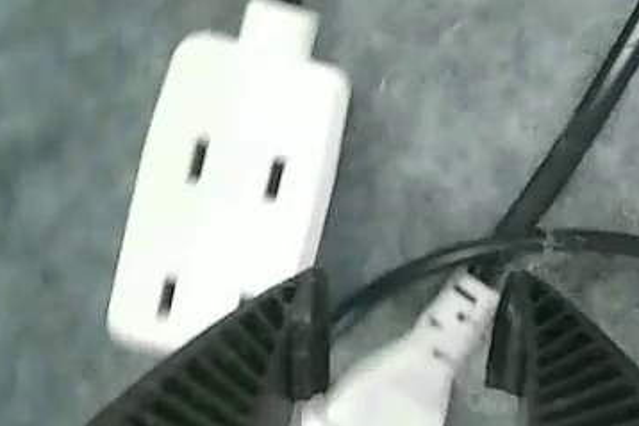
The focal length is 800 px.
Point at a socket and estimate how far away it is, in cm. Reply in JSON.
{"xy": [229, 198], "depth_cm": 12.5}
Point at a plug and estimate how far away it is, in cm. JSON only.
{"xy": [384, 416], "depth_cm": 13.7}
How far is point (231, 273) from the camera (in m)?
0.126
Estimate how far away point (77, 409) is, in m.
0.148
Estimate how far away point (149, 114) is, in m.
0.141
